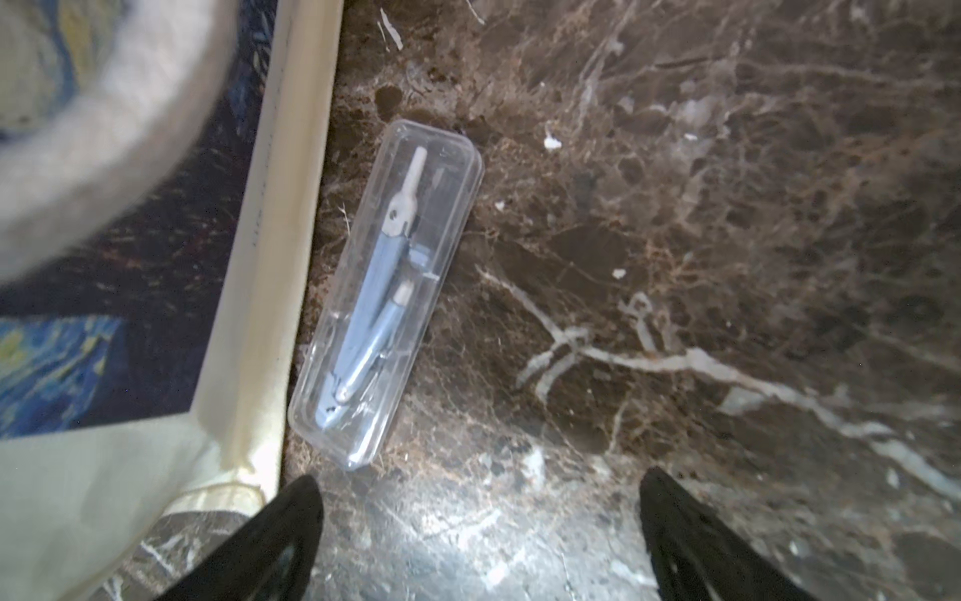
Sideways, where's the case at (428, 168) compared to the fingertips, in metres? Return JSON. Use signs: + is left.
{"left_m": 0.02}
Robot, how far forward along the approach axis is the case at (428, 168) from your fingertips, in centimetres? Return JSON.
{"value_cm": 8}
